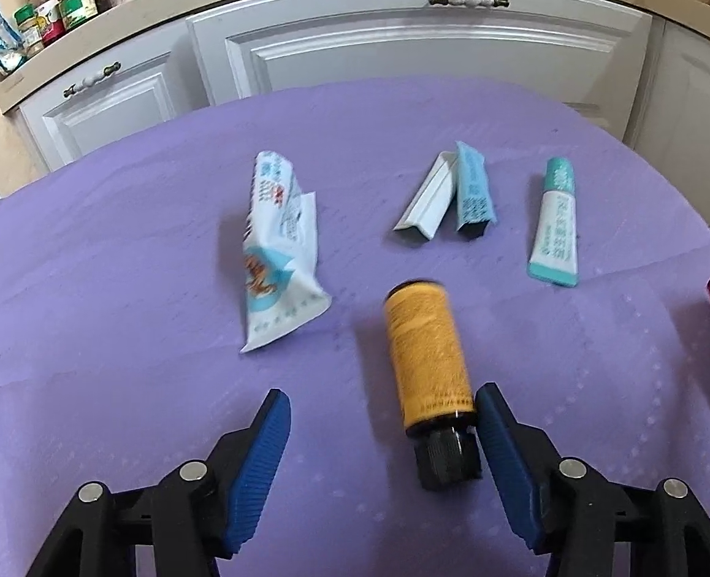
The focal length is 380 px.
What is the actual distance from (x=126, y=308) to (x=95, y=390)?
0.161ft

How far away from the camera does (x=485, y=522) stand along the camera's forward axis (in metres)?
0.095

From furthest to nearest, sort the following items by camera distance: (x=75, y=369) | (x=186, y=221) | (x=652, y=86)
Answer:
(x=652, y=86), (x=186, y=221), (x=75, y=369)

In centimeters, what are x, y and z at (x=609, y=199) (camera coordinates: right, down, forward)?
(15.3, -5.6, 18.6)

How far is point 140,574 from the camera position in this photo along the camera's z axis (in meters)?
0.090

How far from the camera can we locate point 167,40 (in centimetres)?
43.0

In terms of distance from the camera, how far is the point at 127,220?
9.10 inches

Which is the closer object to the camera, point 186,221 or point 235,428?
point 235,428

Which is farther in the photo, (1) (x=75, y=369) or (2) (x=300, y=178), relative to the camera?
(2) (x=300, y=178)

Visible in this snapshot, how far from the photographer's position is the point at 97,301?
0.597ft

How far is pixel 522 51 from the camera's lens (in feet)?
1.550

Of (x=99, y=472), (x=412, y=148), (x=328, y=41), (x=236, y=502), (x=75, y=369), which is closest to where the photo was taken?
(x=236, y=502)

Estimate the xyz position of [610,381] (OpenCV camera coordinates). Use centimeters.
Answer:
(9.8, 3.5, 11.7)

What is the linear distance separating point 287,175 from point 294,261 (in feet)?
0.187

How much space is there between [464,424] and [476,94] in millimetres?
303

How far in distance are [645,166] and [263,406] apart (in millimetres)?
297

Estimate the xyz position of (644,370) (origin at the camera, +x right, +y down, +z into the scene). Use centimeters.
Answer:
(11.7, 3.2, 11.7)

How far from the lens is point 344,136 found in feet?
0.850

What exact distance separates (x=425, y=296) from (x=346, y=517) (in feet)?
0.257

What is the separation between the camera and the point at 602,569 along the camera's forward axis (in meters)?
0.040

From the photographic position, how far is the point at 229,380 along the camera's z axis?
14.1 cm

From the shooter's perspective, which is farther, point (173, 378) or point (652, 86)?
point (652, 86)

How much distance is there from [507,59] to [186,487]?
645 millimetres
